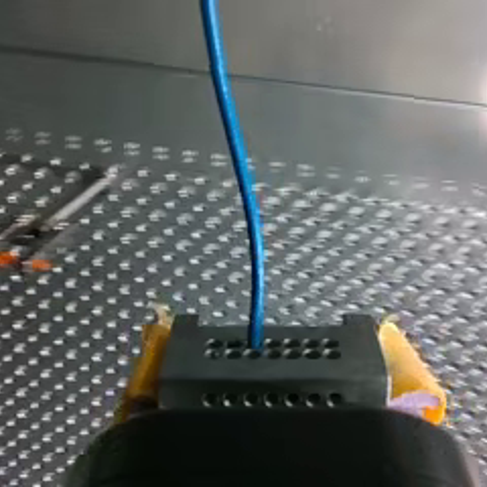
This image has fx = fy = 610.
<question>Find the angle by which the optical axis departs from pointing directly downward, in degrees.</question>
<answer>19</answer>
